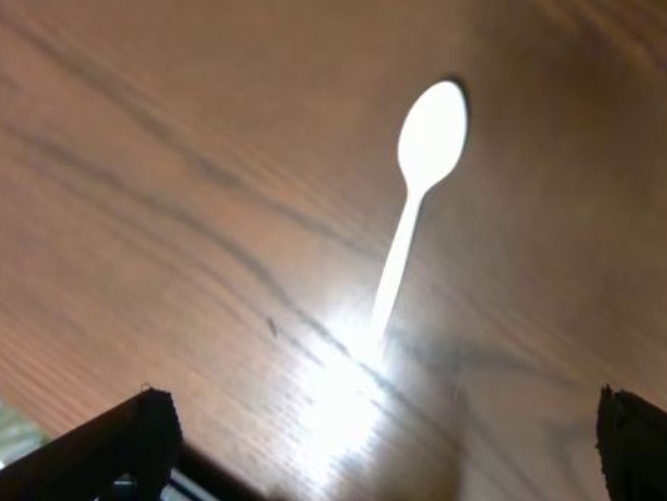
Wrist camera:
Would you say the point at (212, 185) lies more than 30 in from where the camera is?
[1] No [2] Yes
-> 1
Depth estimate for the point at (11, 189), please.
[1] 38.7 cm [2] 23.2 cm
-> 1
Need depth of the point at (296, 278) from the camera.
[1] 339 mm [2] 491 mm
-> 1
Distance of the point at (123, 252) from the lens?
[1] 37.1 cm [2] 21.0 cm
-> 1
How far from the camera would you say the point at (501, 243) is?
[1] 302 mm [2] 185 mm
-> 1
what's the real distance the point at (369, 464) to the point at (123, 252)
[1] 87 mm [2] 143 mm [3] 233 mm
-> 3
